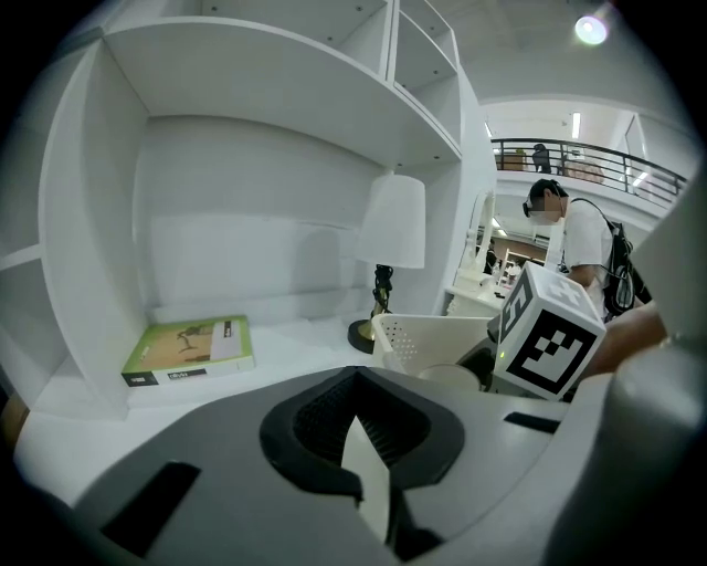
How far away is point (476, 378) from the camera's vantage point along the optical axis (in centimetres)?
16.6

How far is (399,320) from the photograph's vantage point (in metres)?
0.253

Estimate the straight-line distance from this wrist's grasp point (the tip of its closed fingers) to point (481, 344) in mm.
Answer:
189

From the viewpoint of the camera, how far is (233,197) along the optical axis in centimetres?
30.0

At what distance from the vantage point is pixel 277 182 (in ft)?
1.132

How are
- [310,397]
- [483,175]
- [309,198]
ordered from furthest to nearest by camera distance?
[483,175] > [309,198] > [310,397]

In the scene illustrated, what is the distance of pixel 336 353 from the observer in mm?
357

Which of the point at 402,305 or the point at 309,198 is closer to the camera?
the point at 309,198

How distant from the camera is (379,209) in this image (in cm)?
29.6

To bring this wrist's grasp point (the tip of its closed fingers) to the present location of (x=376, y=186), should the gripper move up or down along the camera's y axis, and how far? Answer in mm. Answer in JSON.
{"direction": "up", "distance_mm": 251}

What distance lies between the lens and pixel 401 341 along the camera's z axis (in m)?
0.263

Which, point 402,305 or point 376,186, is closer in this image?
point 376,186

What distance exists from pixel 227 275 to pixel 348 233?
1.178ft

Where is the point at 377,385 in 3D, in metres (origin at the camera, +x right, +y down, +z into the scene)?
(0.013, 0.054, 0.083)

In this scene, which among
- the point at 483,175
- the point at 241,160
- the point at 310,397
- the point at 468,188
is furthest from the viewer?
the point at 483,175

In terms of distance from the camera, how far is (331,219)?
1.513 feet

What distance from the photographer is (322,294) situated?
0.498 m

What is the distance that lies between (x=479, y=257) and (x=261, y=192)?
1763 mm

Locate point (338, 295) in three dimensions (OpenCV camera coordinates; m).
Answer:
(-0.047, 0.032, 0.534)

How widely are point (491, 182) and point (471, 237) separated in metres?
0.819

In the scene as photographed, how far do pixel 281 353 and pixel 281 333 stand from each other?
2.92 inches

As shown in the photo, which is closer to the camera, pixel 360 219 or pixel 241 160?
pixel 241 160

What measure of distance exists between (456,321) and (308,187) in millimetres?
458

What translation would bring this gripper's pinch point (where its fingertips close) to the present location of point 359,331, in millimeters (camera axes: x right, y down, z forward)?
(9, 63, 309)

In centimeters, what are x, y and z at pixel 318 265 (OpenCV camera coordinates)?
(-10.1, -5.8, 48.2)

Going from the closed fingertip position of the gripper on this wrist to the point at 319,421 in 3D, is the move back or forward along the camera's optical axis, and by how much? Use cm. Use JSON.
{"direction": "back", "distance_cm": 4.5}

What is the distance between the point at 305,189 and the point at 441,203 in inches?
14.39
